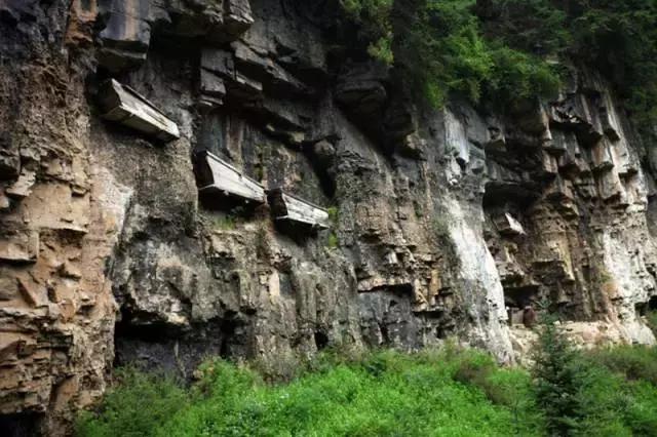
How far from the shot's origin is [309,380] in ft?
32.4

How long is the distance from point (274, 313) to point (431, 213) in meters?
6.99

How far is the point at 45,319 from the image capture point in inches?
239

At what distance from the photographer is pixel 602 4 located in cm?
2122

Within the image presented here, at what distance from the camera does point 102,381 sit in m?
6.98

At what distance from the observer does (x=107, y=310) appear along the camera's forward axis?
23.7ft

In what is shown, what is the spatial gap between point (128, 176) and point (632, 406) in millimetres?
10301

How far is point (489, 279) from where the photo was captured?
16.6m

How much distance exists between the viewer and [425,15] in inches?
586

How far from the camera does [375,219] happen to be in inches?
551

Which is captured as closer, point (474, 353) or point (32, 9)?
point (32, 9)

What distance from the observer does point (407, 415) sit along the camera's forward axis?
27.8 ft

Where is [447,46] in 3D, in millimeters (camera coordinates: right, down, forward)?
(3720, -5395, 15984)

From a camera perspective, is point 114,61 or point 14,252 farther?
point 114,61

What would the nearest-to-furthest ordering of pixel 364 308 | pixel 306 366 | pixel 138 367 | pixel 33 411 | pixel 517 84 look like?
pixel 33 411 → pixel 138 367 → pixel 306 366 → pixel 364 308 → pixel 517 84

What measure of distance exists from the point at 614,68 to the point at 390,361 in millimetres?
18776

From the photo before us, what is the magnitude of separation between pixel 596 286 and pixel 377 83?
44.9 feet

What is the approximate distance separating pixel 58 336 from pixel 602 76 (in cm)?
2395

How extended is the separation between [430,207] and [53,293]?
1145 cm

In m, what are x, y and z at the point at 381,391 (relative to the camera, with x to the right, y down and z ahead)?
(1.02, 3.33, 9.82)

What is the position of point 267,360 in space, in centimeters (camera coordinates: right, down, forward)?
(-117, 273, 977)

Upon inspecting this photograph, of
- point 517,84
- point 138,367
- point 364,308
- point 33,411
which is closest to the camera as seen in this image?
point 33,411

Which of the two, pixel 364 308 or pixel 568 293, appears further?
pixel 568 293
